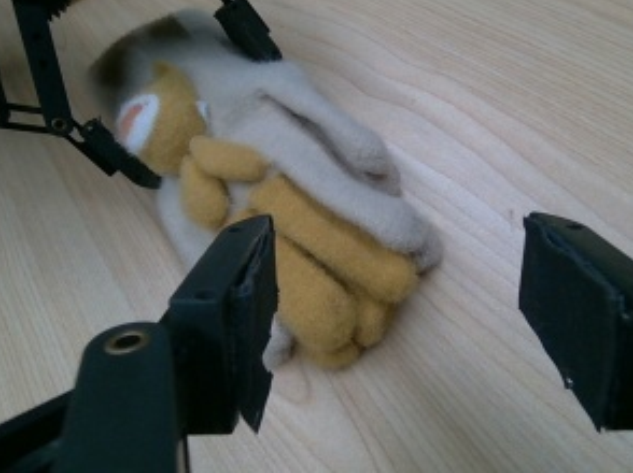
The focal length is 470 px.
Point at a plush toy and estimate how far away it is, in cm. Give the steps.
Location: (227, 123)
Endpoints: (176, 250), (341, 112)
Span in the image = sqrt((341 - 176)^2 + (250 - 112)^2) = 215 px
Physical span ≈ 8.9 cm
Depth = focal length * physical span / span in the image = 470 * 8.9 / 215 = 19.5 cm
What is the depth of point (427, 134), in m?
0.210
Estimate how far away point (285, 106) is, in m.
0.185
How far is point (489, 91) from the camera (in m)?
0.216
